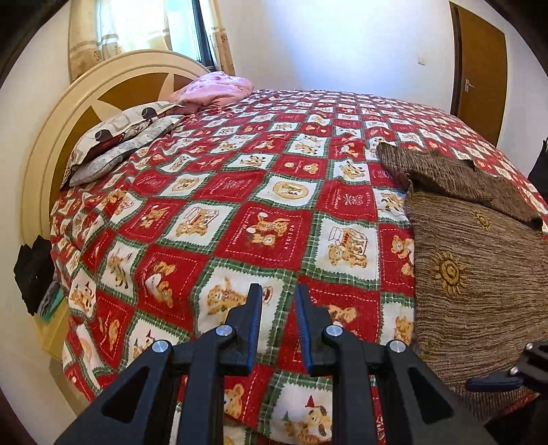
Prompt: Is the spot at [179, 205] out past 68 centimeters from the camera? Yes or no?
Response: no

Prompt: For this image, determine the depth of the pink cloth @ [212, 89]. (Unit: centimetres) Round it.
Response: 99

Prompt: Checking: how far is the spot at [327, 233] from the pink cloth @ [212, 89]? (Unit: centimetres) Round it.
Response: 123

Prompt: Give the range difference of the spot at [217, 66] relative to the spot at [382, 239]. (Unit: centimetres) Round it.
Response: 114

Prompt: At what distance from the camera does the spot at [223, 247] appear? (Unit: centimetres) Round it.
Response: 23

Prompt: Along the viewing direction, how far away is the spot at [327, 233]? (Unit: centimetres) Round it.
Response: 24

